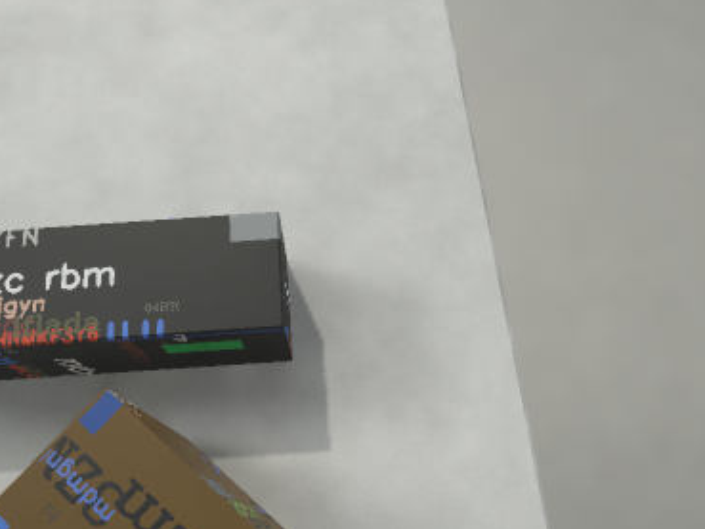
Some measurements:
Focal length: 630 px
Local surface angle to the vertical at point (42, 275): 90 deg
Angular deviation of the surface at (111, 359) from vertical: 0 deg
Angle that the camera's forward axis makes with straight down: 23 deg
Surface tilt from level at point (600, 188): 0 deg
